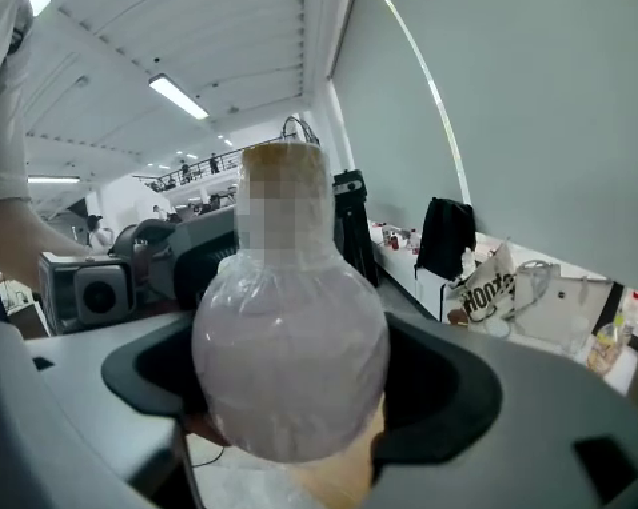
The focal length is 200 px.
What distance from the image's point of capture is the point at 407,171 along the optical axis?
5.101 ft

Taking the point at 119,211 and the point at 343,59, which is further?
the point at 119,211

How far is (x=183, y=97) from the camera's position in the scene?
5.391ft

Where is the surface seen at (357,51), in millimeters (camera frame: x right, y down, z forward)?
(439, -1925, 1344)

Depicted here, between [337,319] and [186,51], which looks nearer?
[337,319]

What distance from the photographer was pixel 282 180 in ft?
0.25

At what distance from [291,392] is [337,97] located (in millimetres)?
3276

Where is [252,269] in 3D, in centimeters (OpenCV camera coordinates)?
(-2.8, 0.7, 8.4)

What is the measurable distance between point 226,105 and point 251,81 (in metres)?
0.80

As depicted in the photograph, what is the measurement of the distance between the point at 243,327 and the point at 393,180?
2.08 m

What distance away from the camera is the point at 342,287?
88mm

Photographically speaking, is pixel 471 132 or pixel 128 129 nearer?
pixel 471 132

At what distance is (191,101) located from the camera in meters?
1.80

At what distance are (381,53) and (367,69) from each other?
31.6cm

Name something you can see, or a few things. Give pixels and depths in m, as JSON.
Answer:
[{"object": "bulb", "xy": [290, 340], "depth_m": 0.075}]

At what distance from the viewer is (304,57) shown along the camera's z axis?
203.8cm

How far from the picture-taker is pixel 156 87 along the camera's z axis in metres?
1.22

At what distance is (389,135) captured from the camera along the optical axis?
5.210 ft
